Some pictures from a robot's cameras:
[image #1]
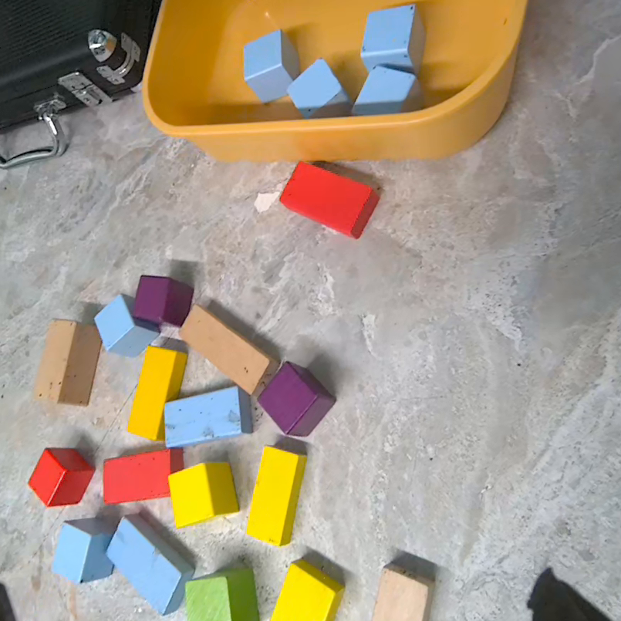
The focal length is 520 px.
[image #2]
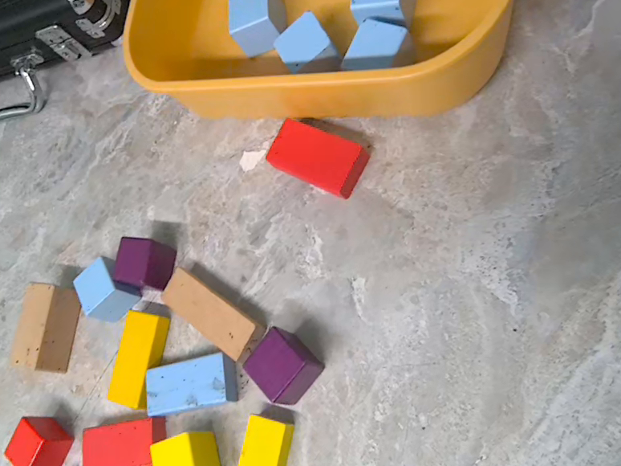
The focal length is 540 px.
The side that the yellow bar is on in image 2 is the left.
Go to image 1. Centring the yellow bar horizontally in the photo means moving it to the right.
